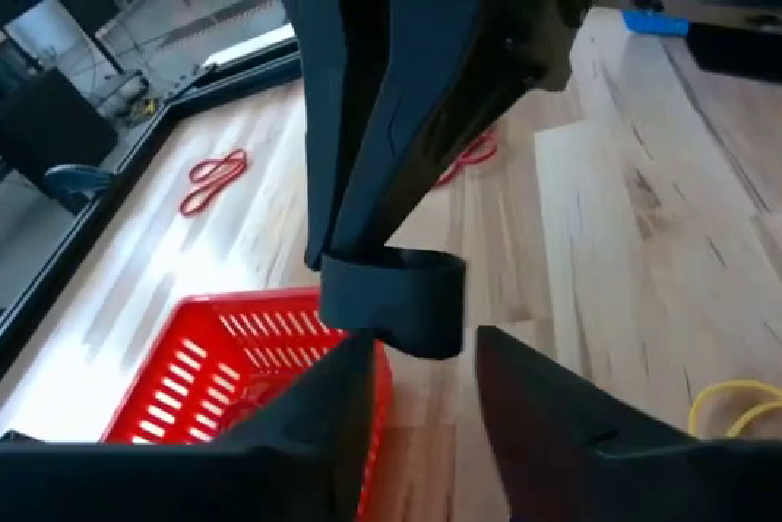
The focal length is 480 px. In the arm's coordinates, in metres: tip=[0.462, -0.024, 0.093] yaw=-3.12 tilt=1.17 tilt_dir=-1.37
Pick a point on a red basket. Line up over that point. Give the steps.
Red basket: at (243, 338)
Where the gripper would land: (431, 349)
Gap right in the image ≈ -0.117 m
Gap up in the image ≈ 0.081 m
Image right, in the arm's axes = (cos(yaw), sin(yaw)) = (cos(-3.12), sin(-3.12)) = (-1.000, -0.022)
Image up, in the arm's axes = (-sin(yaw), cos(yaw)) = (0.022, -1.000)
Move = gap right × image right + gap up × image up = -0.117 × (-1.000, -0.022) + 0.081 × (0.022, -1.000) = (0.119, -0.078) m
Target = tip + move = (0.462, -0.024) + (0.119, -0.078) = (0.581, -0.102) m
Distance to move = √(0.119² + (-0.078)²) = 0.142 m
Lined up before the move (within 0.02 m)? 0.142 ≥ 0.02, so no
